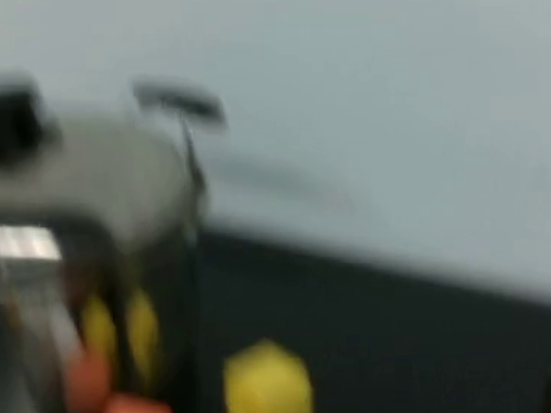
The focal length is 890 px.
Point (504, 101) is farther from the camera than the covered pot at pixel (2, 303) by 13.5 centimeters.
Point (380, 364) has a depth from the camera of 52.9 centimeters.
Point (236, 229) appears at a camera distance of 67.0 centimeters.
